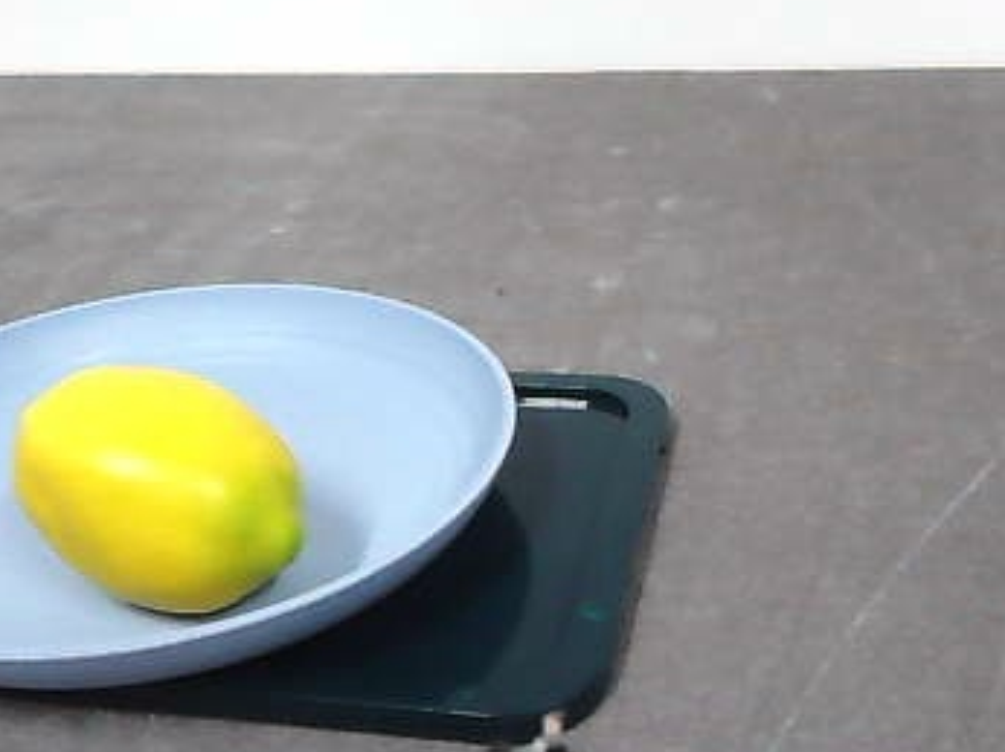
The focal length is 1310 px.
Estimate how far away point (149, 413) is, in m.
0.32
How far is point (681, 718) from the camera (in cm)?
30.3
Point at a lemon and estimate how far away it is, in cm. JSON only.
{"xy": [158, 483], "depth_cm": 30.7}
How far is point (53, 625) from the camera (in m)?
0.33
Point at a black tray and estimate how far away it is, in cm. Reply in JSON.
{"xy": [506, 637], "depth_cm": 32.2}
